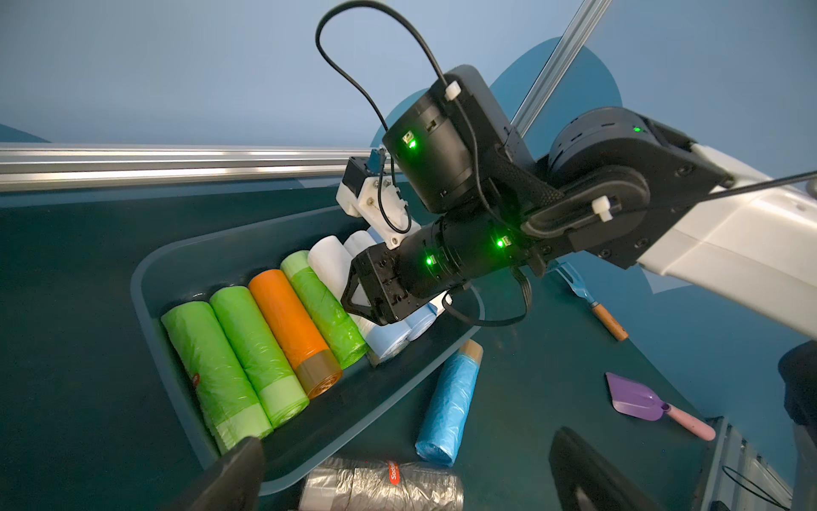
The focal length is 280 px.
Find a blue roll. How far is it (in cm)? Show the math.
Position in the image: (444, 424)
Edge pixels: (433, 395), (469, 407)
Size in pixels = sqrt((469 - 433)**2 + (407 - 395)**2) = 38 px
True size ~ 4.3 cm
Distance = focal length * true size / size in pixels = 280 * 4.3 / 38 = 31.7 cm
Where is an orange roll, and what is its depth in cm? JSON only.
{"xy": [313, 363], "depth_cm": 29.2}
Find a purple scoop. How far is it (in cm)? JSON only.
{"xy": [636, 401], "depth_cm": 47.5}
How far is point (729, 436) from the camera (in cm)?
54.3
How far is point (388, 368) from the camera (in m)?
0.359
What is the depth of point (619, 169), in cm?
13.8
